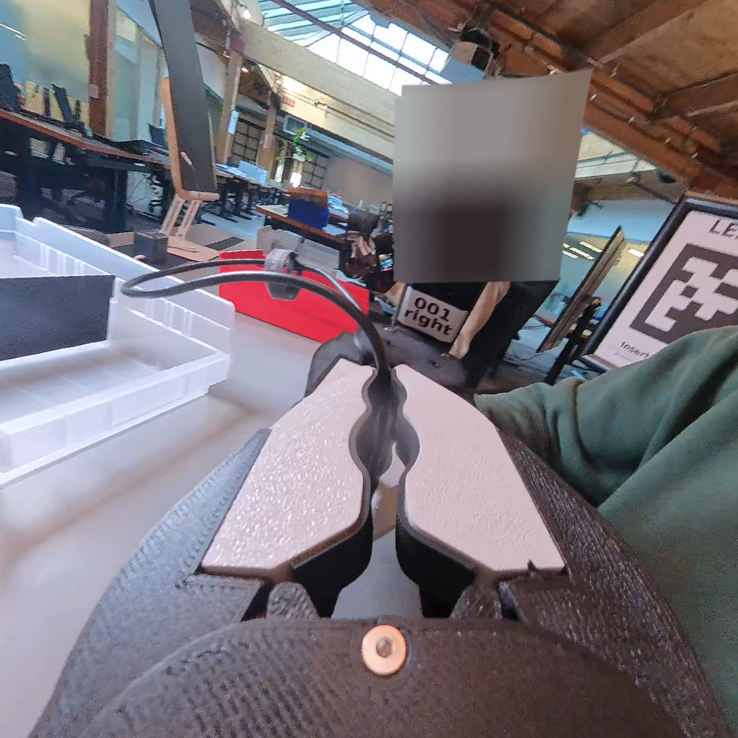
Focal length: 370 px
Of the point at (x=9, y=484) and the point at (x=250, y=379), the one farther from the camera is the point at (x=250, y=379).
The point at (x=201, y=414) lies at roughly 37 cm from the camera.
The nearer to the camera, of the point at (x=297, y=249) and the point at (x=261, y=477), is the point at (x=261, y=477).
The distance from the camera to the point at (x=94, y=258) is 42 cm.
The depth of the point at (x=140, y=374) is 40 cm.
